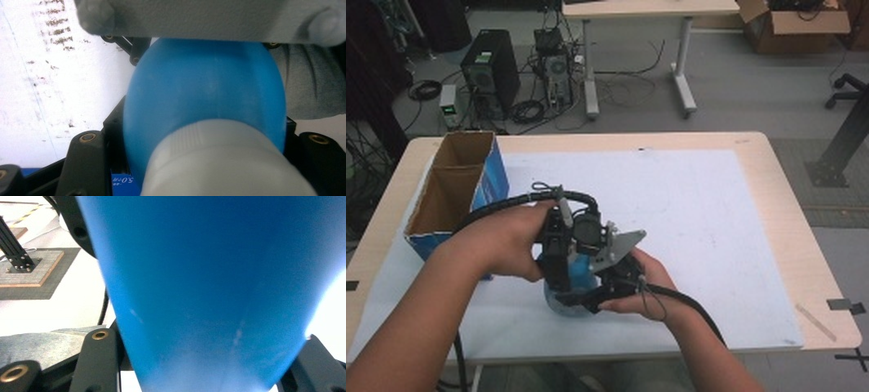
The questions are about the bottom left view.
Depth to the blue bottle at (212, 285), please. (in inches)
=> 1.7 in
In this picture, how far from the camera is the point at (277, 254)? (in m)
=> 0.037 m
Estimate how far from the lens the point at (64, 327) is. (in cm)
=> 93.9 cm
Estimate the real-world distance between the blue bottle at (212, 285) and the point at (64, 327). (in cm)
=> 108.5 cm
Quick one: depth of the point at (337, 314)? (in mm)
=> 222 mm
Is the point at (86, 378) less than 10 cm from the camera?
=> yes
